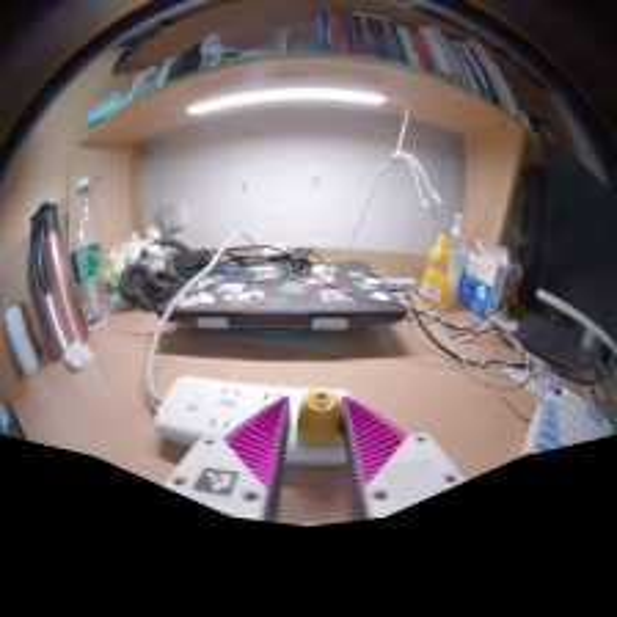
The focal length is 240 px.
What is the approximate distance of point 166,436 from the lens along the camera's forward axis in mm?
168

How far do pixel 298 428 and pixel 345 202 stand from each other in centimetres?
65.9

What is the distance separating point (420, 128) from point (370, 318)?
0.684 metres

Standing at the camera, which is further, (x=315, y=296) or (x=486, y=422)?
(x=315, y=296)

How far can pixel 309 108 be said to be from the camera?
0.528 m

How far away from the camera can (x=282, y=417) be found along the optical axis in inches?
4.89

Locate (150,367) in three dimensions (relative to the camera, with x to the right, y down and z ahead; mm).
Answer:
(-186, 70, 230)

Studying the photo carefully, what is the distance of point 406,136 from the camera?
556 millimetres

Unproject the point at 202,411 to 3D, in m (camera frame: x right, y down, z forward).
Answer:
(-0.094, 0.092, 0.183)

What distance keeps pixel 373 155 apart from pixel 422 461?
2.454 feet

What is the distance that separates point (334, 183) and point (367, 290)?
43.7 centimetres

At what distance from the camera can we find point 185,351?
309 millimetres

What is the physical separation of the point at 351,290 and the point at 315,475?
0.873ft

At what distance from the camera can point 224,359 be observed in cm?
30.0

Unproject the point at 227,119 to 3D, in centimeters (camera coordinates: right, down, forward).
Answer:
(-25.3, -58.2, 53.7)

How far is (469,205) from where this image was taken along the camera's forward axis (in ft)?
1.566

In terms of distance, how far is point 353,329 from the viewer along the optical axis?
14.98 inches

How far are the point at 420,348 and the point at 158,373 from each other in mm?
369

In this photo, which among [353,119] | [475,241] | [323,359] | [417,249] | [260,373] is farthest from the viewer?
[417,249]

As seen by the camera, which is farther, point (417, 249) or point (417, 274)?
point (417, 249)

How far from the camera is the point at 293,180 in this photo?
63.8 cm

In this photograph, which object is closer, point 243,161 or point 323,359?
point 323,359

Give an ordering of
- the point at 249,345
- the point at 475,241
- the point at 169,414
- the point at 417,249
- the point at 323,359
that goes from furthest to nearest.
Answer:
the point at 417,249
the point at 475,241
the point at 249,345
the point at 323,359
the point at 169,414
